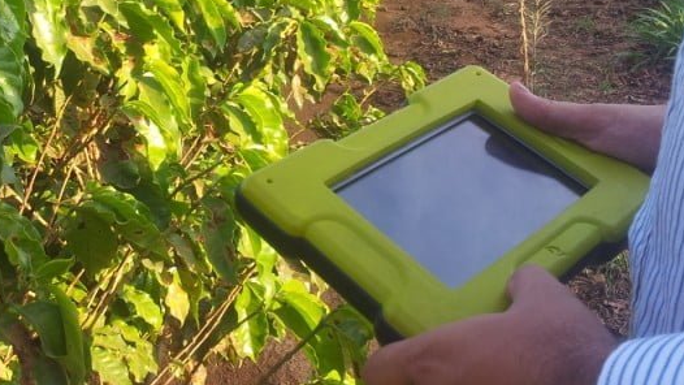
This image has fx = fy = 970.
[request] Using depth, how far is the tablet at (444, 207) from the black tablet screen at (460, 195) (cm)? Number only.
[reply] 2.0
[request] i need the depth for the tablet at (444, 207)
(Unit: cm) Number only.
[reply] 63.5
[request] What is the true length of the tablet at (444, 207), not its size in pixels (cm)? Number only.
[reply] 26.0
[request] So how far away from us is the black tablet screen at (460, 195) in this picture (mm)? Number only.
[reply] 647
